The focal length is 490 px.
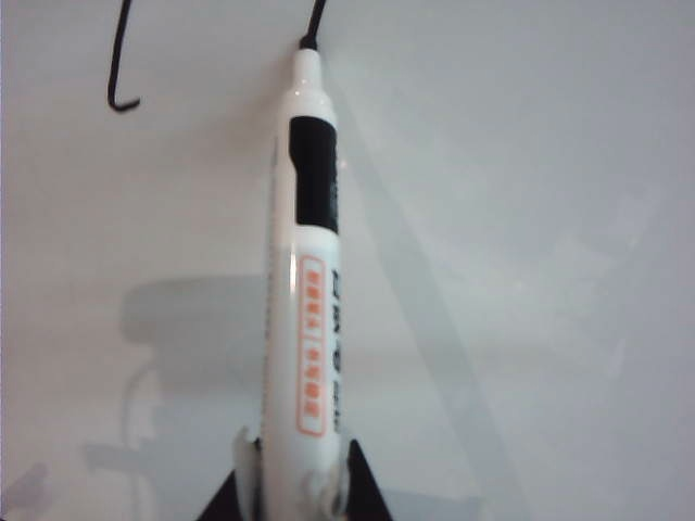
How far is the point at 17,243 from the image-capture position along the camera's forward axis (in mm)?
221

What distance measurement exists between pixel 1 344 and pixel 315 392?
0.240 metres

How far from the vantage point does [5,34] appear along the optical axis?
0.558 ft

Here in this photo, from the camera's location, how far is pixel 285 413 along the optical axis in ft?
0.289

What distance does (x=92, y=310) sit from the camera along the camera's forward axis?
0.224m

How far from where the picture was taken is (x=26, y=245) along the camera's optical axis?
21.9 cm

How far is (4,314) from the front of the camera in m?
0.247

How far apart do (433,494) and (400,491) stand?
0.047ft

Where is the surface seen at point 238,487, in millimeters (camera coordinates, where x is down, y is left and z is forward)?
(38, 19, 83)

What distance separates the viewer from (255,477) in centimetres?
8.8

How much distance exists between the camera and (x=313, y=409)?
0.089 meters

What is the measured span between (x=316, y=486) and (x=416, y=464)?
0.121 meters

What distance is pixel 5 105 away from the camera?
18.3 centimetres

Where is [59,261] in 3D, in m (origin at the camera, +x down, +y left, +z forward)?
(0.001, 0.128, 0.216)

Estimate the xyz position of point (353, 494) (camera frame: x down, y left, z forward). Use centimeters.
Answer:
(3.9, 0.0, 8.3)
